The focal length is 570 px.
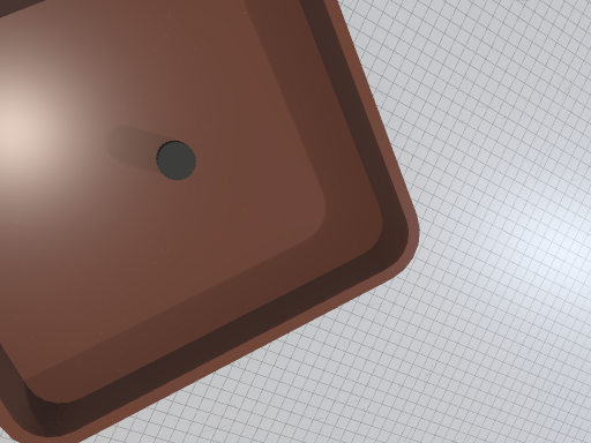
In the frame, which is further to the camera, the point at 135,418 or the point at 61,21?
the point at 135,418

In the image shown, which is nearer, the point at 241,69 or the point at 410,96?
the point at 241,69

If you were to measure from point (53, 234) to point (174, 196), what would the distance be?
0.069 metres

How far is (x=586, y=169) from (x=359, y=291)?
0.655ft

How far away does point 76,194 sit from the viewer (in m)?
0.312

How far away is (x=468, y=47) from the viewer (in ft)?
1.181

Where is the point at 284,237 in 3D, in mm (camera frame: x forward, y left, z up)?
(347, 7, -10)

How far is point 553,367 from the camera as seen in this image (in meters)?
0.422

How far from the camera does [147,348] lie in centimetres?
33.7

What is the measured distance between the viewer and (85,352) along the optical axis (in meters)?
0.328

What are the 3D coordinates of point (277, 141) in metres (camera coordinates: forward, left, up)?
(0.336, 0.011, 0.048)

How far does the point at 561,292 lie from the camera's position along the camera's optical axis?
1.352 feet

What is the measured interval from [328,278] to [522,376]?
179mm

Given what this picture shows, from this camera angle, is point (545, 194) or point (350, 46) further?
point (545, 194)

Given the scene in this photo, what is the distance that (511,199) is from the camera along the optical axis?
15.26 inches

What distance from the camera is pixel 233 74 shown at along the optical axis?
32.3 centimetres

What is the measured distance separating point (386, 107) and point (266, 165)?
0.084 meters
